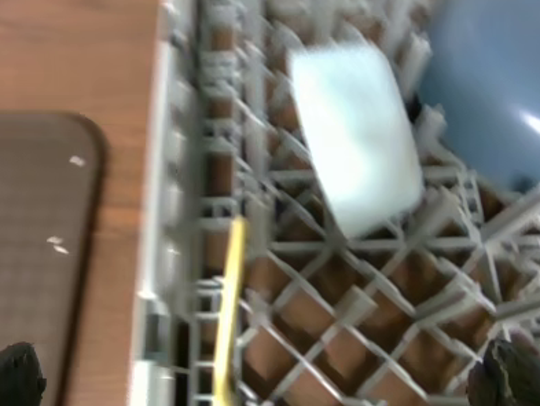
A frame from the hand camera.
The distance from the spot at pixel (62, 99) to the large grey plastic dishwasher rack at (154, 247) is 232 mm.
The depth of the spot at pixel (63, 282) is 317 mm.
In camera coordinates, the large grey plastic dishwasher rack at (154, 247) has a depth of 224 mm.
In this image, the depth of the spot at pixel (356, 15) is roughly 402 mm.
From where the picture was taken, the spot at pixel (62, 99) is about 385 mm away.
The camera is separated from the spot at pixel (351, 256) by 311 mm.
